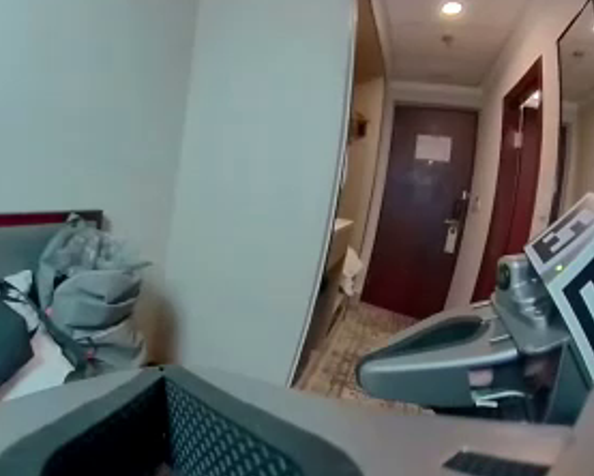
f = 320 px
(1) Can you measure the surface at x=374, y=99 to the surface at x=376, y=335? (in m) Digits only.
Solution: 1.89
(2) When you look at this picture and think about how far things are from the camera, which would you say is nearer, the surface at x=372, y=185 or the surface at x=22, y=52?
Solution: surface at x=22, y=52
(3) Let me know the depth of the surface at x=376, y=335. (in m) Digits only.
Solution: 2.78
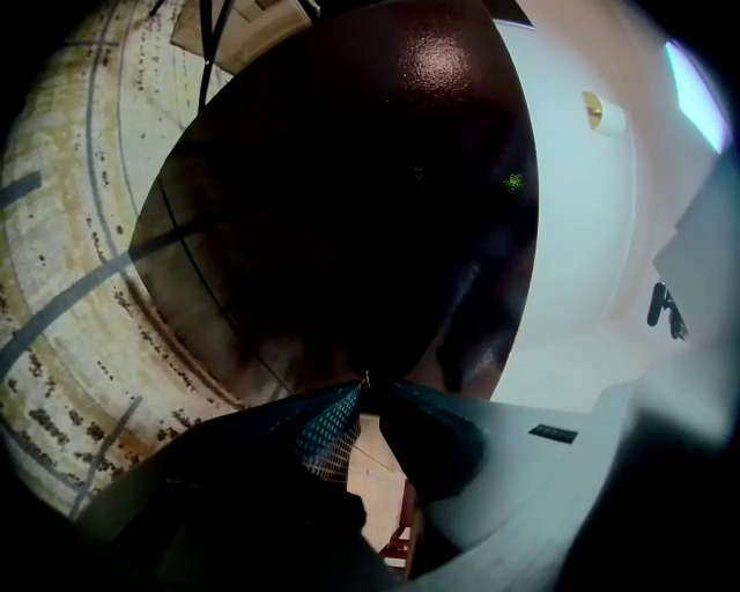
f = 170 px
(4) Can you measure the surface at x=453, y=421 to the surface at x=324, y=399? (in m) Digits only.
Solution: 0.06
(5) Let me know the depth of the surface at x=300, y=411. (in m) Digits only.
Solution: 0.06
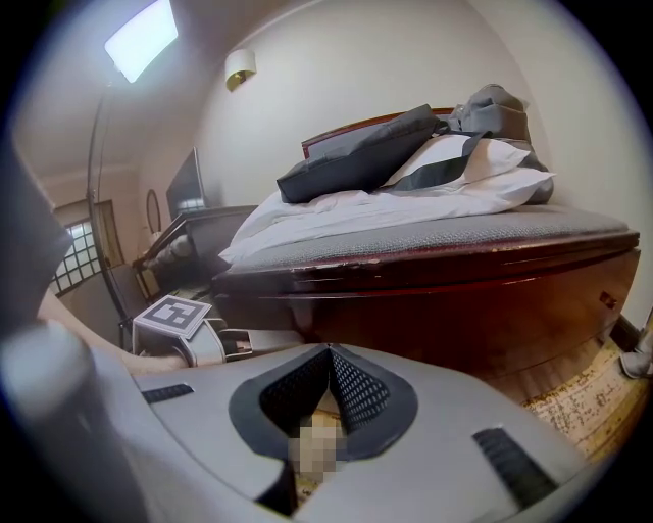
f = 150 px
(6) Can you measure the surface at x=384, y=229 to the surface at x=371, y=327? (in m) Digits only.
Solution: 0.14
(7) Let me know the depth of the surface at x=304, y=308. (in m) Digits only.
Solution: 0.19
